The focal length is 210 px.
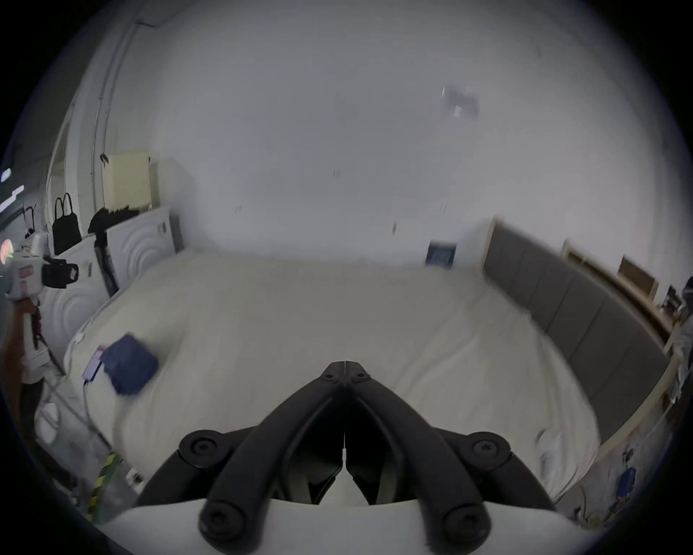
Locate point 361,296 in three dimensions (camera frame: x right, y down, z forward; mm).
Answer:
(58, 74, 797)

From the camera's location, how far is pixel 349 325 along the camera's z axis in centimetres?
64.3

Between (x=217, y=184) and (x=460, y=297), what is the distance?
156.7cm

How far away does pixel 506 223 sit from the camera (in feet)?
3.29

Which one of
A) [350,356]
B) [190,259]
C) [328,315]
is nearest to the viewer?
[350,356]

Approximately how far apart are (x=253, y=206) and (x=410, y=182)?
943mm

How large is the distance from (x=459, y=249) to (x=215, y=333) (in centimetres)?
129.8

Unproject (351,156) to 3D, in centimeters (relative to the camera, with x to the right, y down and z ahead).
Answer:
(2.4, -65.1, 98.0)

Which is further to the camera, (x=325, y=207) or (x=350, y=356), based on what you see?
(x=325, y=207)

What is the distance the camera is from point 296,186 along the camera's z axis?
1079mm

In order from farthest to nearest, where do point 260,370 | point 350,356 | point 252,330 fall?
point 252,330
point 350,356
point 260,370

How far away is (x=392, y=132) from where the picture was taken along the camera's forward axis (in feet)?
2.93

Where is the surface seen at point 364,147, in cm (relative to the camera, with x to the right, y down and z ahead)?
(9.5, -69.3, 95.2)

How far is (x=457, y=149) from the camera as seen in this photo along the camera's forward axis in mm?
877

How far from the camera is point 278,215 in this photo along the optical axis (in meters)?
1.17

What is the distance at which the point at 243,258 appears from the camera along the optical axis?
1081mm

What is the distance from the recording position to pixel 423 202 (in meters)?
1.04

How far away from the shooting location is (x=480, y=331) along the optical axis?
23.67 inches

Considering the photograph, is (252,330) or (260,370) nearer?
(260,370)

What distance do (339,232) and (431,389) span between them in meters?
0.95

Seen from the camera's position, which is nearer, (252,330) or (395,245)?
(252,330)

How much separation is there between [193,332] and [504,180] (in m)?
1.68

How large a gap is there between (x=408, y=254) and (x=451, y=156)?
0.63 meters
